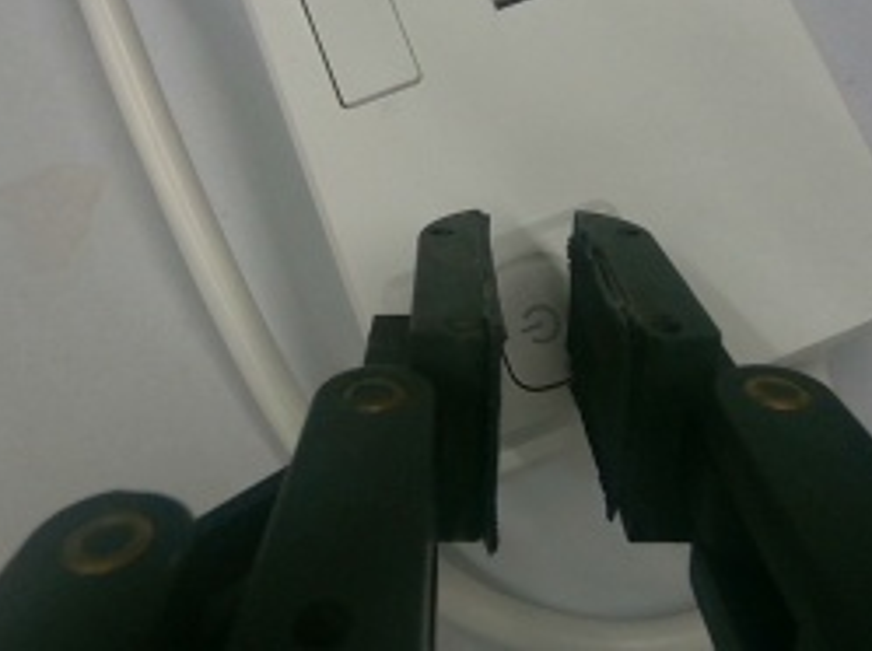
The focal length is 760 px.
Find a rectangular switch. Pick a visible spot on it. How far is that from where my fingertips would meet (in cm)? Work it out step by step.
Where the fingertips would meet: at (521, 274), depth ≈ 11.2 cm
Rectangular switch: at (351, 19), depth ≈ 12.5 cm
Forward = object depth - fingertip depth = 12.5 - 11.2 = 1.3 cm
Right of the fingertips ≈ -2.7 cm
Down from the fingertips ≈ -4.1 cm
Total distance = sqrt(forward^2 + right^2 + down^2) = sqrt(1.3^2 + (-2.7)^2 + (-4.1)^2) = 5.1 cm
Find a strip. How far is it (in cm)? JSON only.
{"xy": [562, 54], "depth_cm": 12.4}
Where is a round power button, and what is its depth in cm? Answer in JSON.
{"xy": [534, 323], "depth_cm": 9.5}
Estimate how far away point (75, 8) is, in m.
0.154
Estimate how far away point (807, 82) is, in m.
0.122
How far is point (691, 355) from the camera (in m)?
0.071
